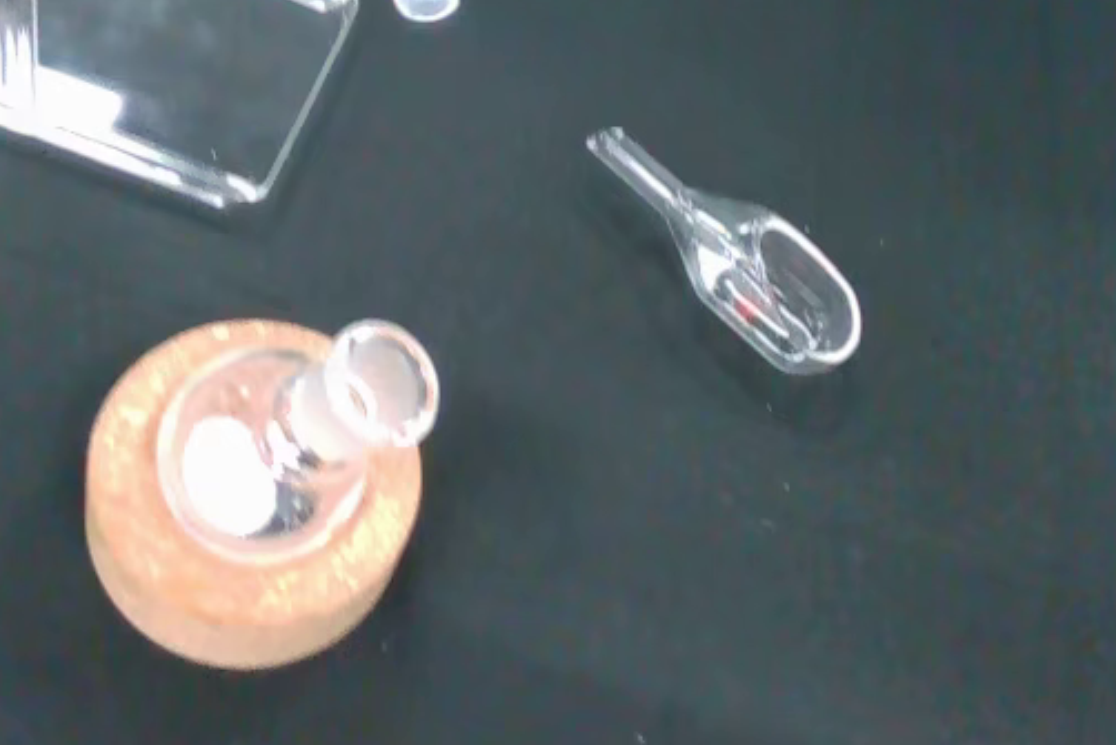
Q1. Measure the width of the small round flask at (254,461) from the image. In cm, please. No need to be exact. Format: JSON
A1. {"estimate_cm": 8}

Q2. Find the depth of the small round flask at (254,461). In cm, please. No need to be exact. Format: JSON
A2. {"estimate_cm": 32}

